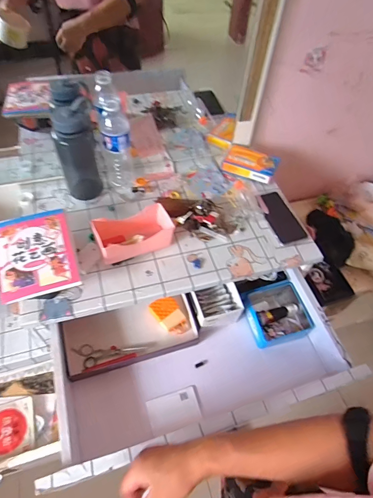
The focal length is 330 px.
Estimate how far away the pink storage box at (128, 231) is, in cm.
68.4
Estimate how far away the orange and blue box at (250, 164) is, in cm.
87.5
